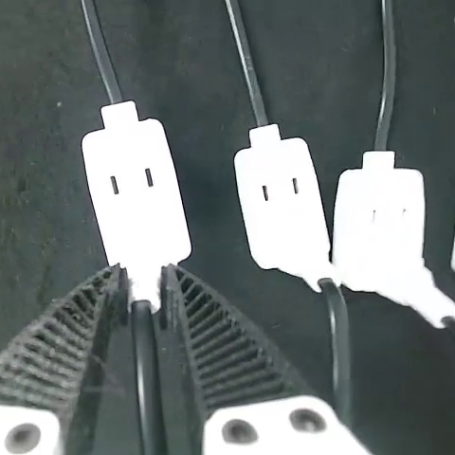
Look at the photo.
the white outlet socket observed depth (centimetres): 14.0
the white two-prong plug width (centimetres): 2.8
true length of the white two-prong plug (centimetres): 6.2
